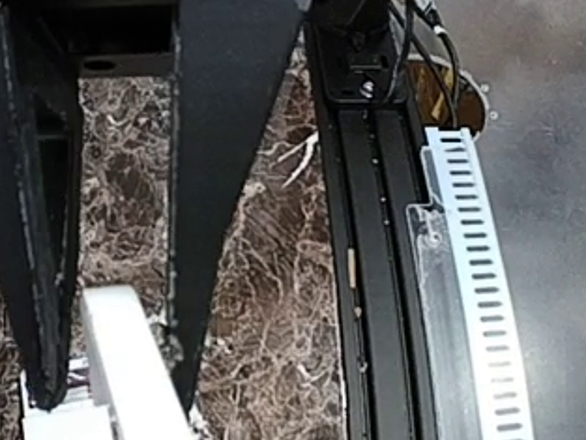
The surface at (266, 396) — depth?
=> 40 cm
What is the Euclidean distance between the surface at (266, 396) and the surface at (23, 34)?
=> 33 cm
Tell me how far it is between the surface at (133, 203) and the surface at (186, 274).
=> 37 cm
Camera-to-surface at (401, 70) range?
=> 53 cm
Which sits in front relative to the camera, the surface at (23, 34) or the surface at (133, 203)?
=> the surface at (23, 34)
